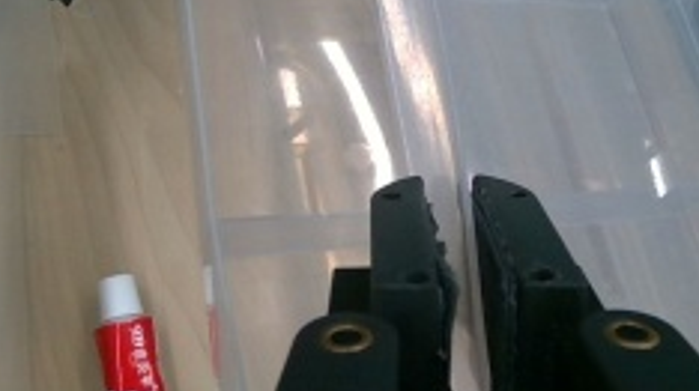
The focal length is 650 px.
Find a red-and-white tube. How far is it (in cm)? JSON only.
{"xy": [123, 335], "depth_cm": 23.2}
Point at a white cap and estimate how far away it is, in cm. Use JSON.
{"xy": [117, 296], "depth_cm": 23.8}
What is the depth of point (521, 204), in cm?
9.8
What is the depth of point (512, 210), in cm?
9.5
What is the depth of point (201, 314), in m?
0.267
